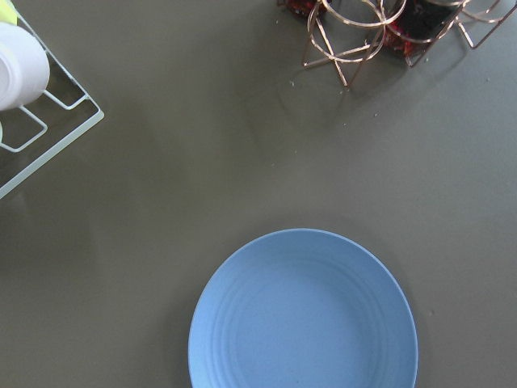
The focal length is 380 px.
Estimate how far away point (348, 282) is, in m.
0.40
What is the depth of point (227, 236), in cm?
41.3
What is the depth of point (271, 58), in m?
0.47
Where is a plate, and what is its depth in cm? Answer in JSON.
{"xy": [302, 309], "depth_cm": 39.8}
